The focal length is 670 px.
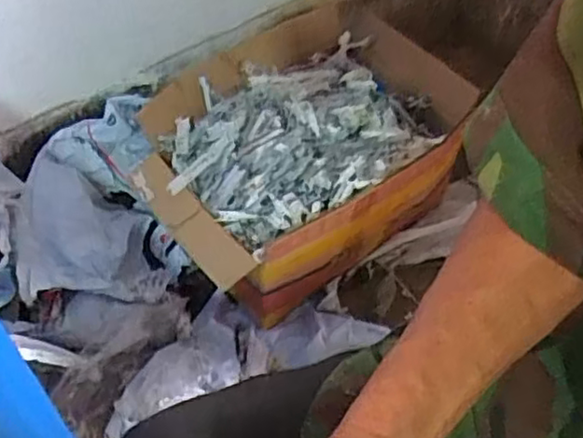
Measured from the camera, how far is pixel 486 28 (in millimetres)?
1384

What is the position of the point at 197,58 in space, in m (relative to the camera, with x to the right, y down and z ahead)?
(-0.157, -0.266, 1.114)

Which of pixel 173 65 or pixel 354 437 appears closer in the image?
pixel 354 437

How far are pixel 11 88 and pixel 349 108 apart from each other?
1.698 feet

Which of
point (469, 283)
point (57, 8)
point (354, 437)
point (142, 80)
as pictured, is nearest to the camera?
point (354, 437)

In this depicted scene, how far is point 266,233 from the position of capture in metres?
0.96

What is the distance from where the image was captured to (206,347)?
42.16 inches

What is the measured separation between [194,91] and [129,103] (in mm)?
105

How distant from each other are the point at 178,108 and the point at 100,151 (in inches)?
5.53

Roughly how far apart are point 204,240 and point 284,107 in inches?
10.03

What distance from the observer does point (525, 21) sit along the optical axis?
4.422 ft

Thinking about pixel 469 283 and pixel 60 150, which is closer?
pixel 469 283

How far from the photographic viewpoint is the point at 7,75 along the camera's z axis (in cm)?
97.6

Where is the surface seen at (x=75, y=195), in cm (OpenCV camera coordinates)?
(-33.5, -3.6, 103.4)

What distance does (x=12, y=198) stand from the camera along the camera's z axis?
3.149 feet

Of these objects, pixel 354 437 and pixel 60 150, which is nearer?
pixel 354 437

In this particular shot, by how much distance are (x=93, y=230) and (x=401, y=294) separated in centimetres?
52.0

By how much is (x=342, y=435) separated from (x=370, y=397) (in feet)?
0.08

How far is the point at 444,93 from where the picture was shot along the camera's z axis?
111.9 centimetres

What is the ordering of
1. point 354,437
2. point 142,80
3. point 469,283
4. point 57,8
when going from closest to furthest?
point 354,437, point 469,283, point 57,8, point 142,80

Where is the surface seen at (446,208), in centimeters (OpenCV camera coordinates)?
(28.1, -1.8, 121.2)

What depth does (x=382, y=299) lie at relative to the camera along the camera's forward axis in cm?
113.2

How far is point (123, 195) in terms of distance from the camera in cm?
112.0
